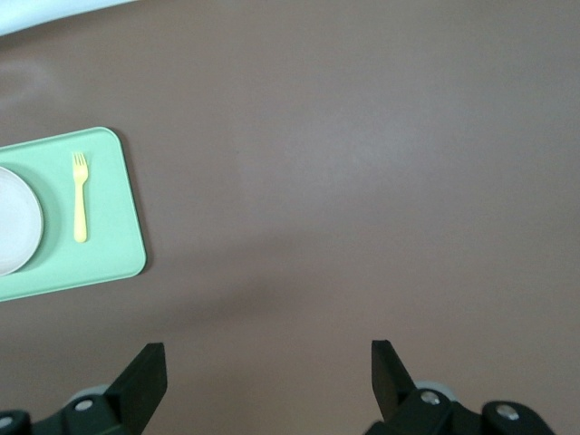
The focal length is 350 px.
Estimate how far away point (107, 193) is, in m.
0.613
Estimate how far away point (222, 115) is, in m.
0.598
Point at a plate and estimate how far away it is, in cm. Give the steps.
Pixel: (21, 213)
Edges: (21, 178), (21, 266)
Apparent size = 266 - 178 = 88 px
Actual size ≈ 15.4 cm
Distance from the camera = focal length × actual size / apparent size = 350 × 15.4 / 88 = 61.2 cm
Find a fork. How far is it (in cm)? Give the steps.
Pixel: (79, 162)
Edges: (80, 152), (82, 242)
Apparent size = √((82 - 80)² + (242 - 152)²) = 90 px
Actual size ≈ 15.8 cm
Distance from the camera = focal length × actual size / apparent size = 350 × 15.8 / 90 = 61.4 cm
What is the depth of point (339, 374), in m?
0.628
